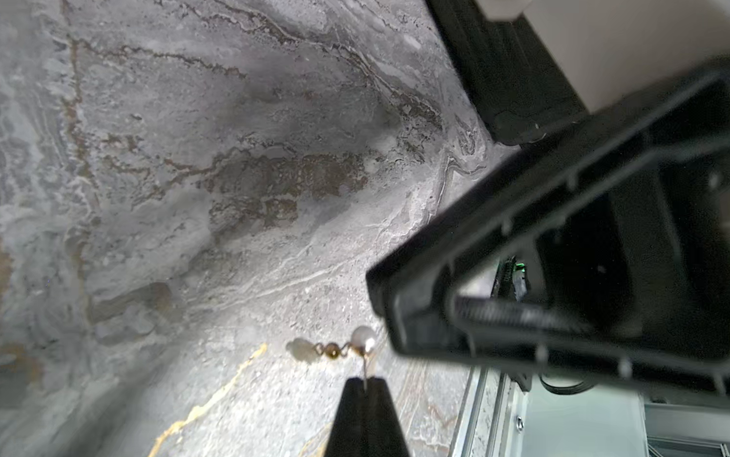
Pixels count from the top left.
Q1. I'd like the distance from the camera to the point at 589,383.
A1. 9.4cm

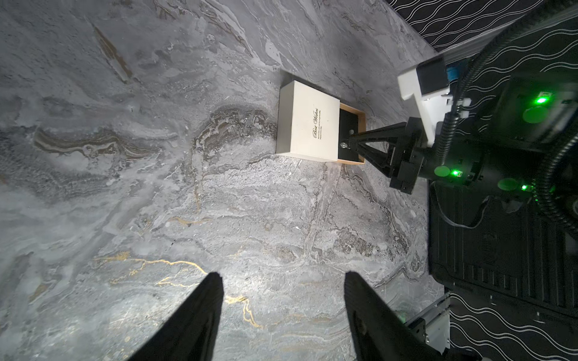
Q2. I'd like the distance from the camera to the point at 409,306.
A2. 50.2cm

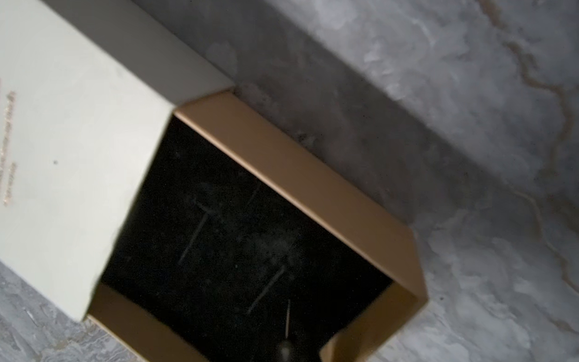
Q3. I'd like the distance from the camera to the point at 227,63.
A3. 10.0cm

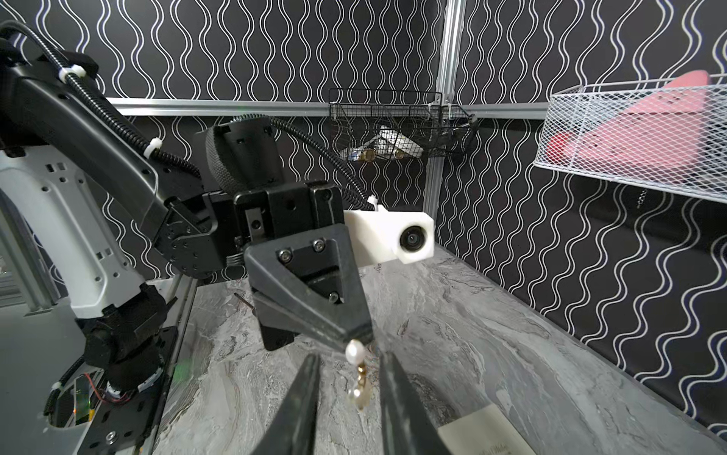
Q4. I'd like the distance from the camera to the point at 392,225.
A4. 22.2cm

